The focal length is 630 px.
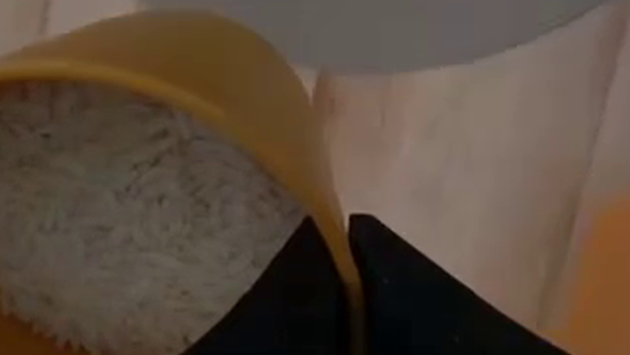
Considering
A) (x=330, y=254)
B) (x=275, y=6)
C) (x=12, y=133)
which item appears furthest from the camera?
(x=275, y=6)

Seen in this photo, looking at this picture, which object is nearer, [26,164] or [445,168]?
[26,164]

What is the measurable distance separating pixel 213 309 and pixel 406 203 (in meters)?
0.201

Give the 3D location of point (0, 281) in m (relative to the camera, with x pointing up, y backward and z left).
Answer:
(-0.021, -0.128, 0.065)

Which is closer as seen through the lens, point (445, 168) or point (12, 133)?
point (12, 133)

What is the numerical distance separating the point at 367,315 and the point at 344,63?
0.231 meters

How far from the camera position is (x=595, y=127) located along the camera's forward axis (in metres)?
0.313

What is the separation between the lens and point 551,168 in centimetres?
31.7

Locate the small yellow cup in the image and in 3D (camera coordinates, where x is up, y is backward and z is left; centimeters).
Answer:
(82,223), at (-0.9, -12.6, 4.7)

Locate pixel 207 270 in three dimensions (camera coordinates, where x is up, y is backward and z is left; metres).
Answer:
(-0.019, -0.129, 0.022)

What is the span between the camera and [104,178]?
123mm

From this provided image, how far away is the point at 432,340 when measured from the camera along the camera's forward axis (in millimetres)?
66

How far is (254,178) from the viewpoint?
4.88 inches

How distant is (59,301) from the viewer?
5.13 inches

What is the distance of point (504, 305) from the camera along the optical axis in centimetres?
33.1

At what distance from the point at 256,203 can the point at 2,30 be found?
0.241 metres

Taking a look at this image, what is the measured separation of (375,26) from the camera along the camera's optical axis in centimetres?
30.2

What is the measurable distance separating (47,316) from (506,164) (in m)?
0.241
